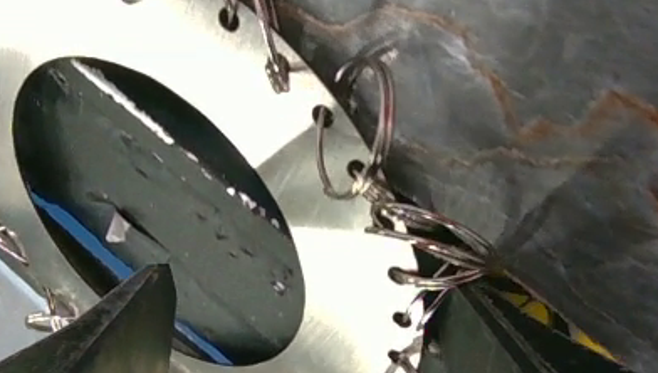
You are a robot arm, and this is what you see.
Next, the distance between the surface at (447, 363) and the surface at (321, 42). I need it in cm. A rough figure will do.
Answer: 6 cm
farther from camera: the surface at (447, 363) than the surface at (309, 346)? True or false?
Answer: false
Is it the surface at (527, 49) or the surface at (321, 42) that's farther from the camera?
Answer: the surface at (321, 42)
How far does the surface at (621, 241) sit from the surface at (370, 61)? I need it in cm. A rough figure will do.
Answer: 5 cm
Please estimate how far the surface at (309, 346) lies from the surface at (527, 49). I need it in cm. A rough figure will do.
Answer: 9 cm
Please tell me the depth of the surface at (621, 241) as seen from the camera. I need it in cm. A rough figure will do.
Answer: 11 cm
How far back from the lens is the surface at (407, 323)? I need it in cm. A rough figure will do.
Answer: 14 cm
